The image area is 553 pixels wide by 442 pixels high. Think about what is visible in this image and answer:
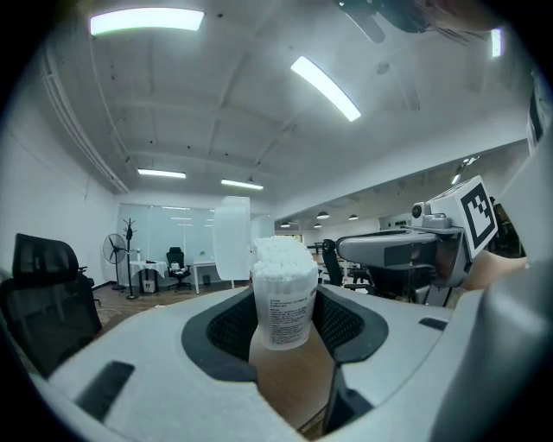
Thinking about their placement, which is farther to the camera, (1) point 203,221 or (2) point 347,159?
(1) point 203,221

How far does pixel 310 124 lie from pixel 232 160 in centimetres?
236.7

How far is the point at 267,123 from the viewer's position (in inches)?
98.98

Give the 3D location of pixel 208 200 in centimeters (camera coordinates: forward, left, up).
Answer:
(396.1, 239.1, 67.5)

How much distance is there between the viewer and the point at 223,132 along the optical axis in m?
2.601

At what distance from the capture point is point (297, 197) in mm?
4213

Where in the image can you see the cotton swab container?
(282, 297)

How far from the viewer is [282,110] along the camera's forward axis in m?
2.213

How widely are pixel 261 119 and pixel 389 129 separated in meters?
2.711

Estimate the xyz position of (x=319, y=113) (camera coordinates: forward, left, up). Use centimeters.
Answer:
(227.5, -81.3, 231.1)

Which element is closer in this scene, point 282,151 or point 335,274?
point 335,274

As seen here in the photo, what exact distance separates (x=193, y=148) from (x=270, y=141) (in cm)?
212.7

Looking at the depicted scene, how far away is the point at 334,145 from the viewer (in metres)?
2.988

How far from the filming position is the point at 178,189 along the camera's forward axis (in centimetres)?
343.4

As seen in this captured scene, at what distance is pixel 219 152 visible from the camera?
3.225 metres

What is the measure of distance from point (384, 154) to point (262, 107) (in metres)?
2.632

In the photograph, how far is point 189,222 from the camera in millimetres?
3517
